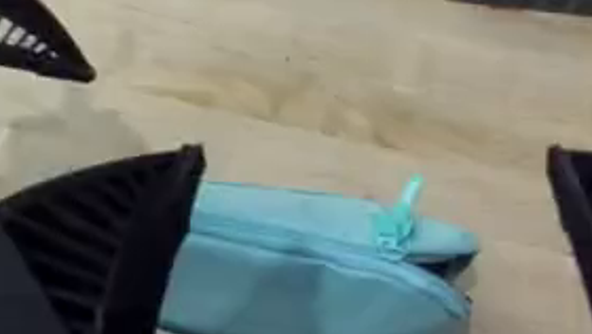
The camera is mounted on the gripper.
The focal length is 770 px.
I want to know how far the spot at column 512, row 49 is from the camera.
54.9 cm

What is the Euclidean distance between the spot at column 423, row 256 and the spot at column 100, row 56?
26.7 cm

What's the depth of the spot at column 223, row 297 in this frame?
41.1 cm

Give the depth of the spot at column 430, row 290 relative to the camera.
38.5 cm

I'd like the distance from the camera to the spot at column 519, row 60.
54.5 cm

What is the depth value of the spot at column 423, row 256?
40.3 cm

Judge whether the spot at column 311, row 242 lies more than 17 cm away from the camera. (Y/N)
Y

Estimate depth: the spot at column 100, row 56.
53.4 cm

